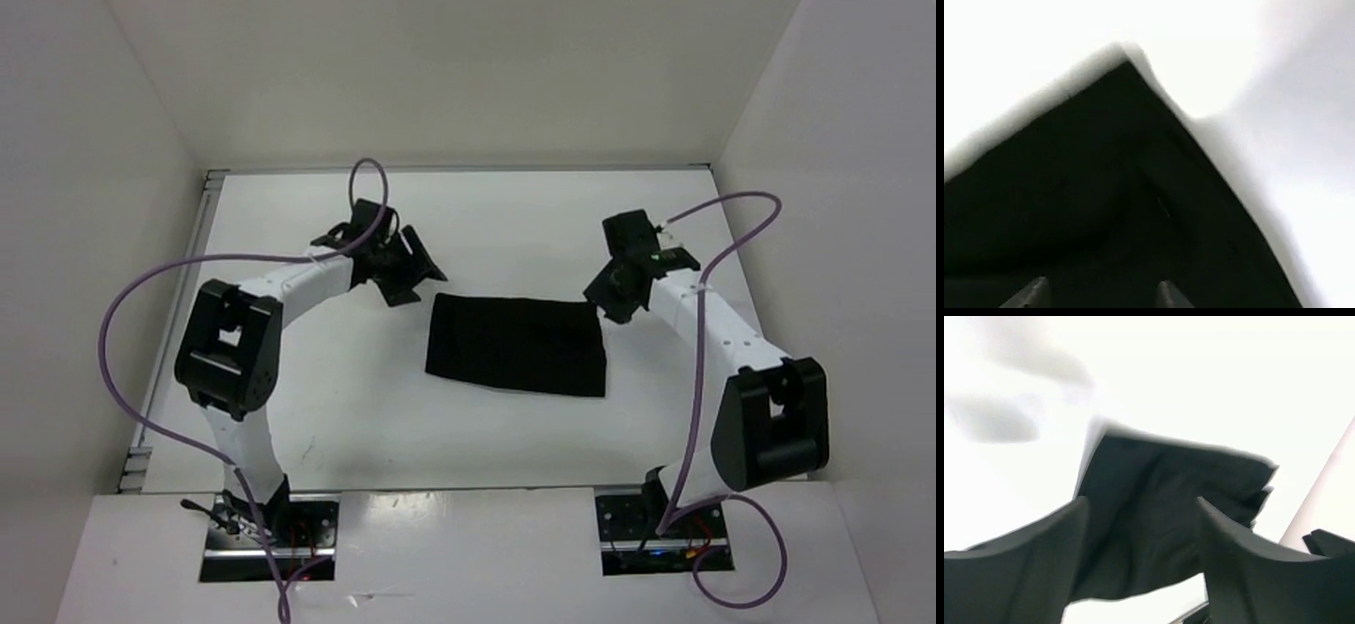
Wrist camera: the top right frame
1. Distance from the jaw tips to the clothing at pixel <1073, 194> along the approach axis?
approximately 3.7 inches
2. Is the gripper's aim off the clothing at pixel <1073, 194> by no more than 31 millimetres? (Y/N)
N
